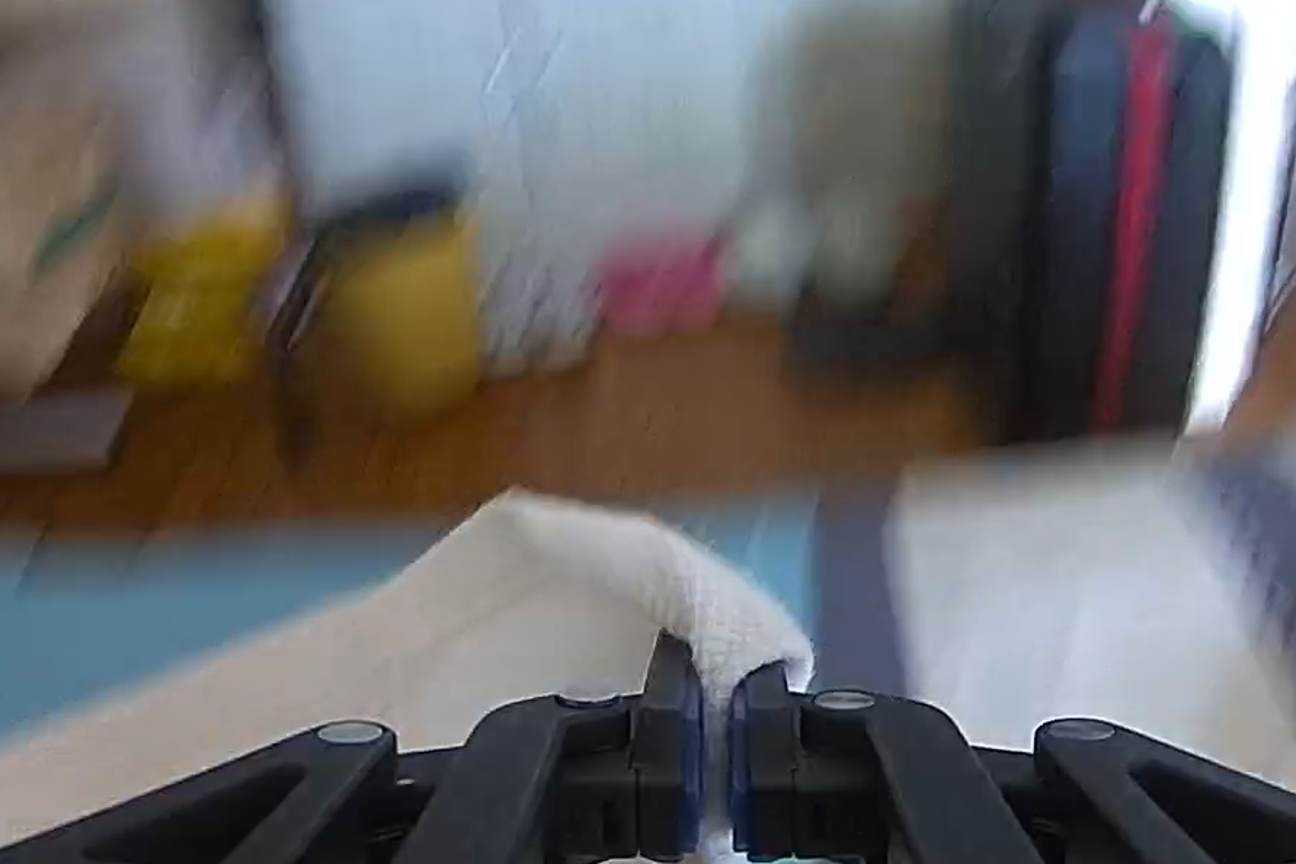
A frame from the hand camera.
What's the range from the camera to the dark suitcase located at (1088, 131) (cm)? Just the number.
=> 91.3
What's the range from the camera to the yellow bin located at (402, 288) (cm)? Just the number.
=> 128.4
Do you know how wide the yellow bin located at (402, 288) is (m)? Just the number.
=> 0.196
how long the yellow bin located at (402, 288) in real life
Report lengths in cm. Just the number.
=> 28.5
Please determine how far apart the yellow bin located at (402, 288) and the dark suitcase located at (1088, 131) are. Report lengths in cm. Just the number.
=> 81.3
